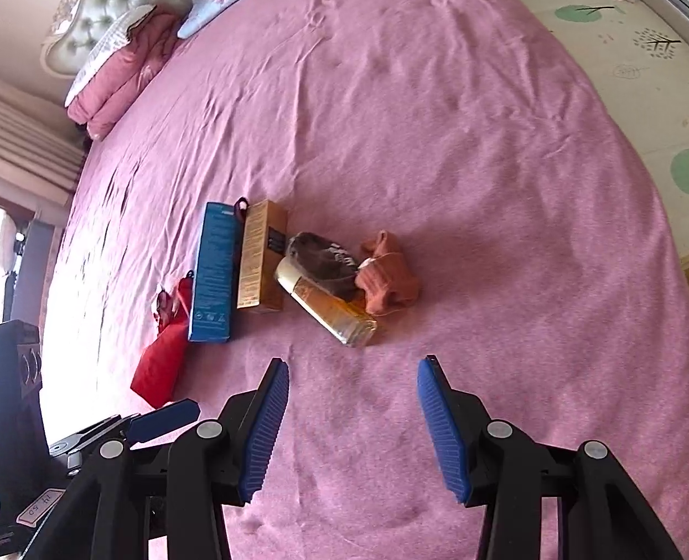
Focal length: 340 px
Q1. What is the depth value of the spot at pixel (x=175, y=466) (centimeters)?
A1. About 6.6 centimeters.

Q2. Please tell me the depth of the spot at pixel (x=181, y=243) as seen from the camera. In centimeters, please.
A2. About 53.3 centimeters.

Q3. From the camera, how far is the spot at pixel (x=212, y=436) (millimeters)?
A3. About 77 millimeters.

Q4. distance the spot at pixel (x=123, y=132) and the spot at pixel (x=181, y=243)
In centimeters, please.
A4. About 105.6 centimeters.

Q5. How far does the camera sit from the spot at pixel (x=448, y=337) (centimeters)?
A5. About 26.9 centimeters.

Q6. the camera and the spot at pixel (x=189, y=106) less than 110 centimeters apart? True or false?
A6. True.

